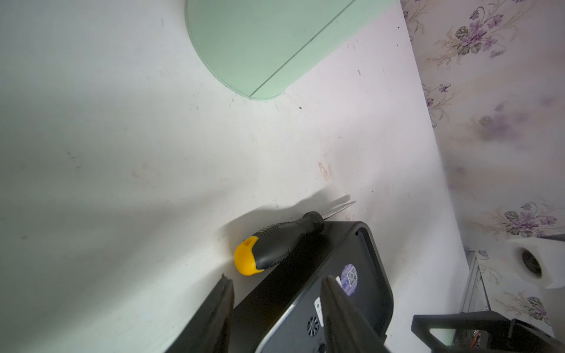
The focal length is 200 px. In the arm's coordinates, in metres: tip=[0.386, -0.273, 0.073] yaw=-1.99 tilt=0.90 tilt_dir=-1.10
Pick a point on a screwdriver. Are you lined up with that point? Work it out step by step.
Screwdriver: at (276, 244)
Going straight down, the gripper lands at: (233, 265)
Error right in the picture ≈ 0.029 m
Error up in the picture ≈ 0.012 m
Picture right, in the arm's axes = (cos(yaw), sin(yaw)) = (cos(-1.99), sin(-1.99)) = (-0.407, -0.913)
Picture up, in the arm's axes = (-sin(yaw), cos(yaw)) = (0.913, -0.407)
Move = error right × picture right + error up × picture up = 0.029 × (-0.407, -0.913) + 0.012 × (0.913, -0.407) = (-0.001, -0.031) m
Target = tip + move = (0.386, -0.273) + (-0.001, -0.031) = (0.385, -0.304) m
Length of the move = √((-0.001)² + (-0.031)²) = 0.031 m
Lined up (within 0.02 m)? 0.031 ≥ 0.02, so no
